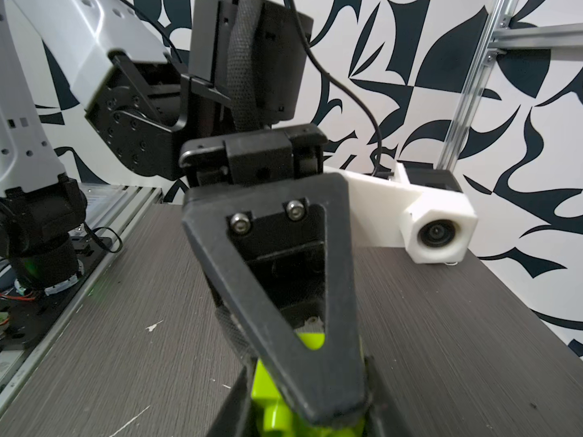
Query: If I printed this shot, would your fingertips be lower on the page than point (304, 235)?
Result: Yes.
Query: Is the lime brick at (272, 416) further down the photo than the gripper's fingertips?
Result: Yes.
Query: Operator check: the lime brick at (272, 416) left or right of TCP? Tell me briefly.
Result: Looks like left.
